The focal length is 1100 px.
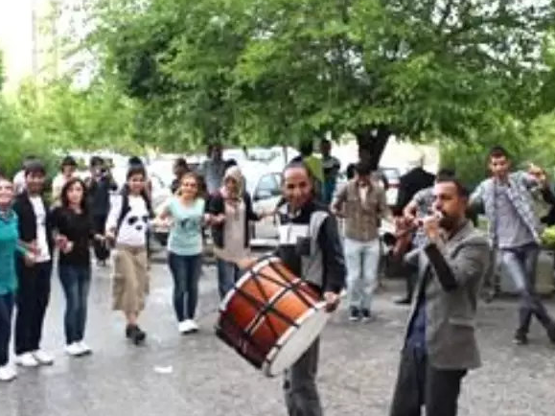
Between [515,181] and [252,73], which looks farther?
[252,73]

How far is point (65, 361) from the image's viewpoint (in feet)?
31.3

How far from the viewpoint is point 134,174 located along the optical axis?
34.1 ft

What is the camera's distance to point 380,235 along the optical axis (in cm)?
1222

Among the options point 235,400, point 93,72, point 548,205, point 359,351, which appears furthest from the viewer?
point 93,72

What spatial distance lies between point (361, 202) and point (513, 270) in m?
2.00

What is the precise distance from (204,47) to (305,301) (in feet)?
27.5

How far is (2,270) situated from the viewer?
8.50 metres

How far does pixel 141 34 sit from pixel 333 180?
3397mm

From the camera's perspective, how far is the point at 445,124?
13351 millimetres

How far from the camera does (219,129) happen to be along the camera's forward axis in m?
14.9

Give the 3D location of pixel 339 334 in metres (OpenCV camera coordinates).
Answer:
(0.63, 1.27, 11.08)

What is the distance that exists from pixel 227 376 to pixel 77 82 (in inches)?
511

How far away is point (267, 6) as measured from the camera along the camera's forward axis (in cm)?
1343

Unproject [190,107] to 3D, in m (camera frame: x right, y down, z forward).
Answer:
(-1.17, -1.33, 14.77)

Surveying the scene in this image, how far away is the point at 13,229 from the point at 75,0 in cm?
1007

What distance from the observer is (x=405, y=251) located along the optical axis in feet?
21.4

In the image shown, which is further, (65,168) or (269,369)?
(65,168)

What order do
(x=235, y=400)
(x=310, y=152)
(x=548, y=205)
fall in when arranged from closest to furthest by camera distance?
(x=235, y=400), (x=548, y=205), (x=310, y=152)

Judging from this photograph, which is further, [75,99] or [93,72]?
[75,99]

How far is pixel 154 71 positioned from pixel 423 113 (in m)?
4.87

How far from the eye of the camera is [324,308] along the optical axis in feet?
20.8

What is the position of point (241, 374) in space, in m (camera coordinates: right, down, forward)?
(-0.30, 1.38, 9.11)
